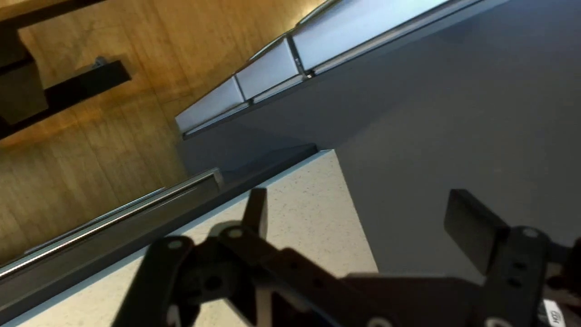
The depth of the floor at pixel (136, 150) is 1244 mm.
The real-world distance between the floor at pixel (136, 150) and the countertop at pixel (313, 213) is approximately 950 mm.
Relative to the surface at (392, 101), the surface at (125, 63) is further back by 797 mm.
In this image, the depth of the countertop at pixel (313, 213) is roughly 534 mm.
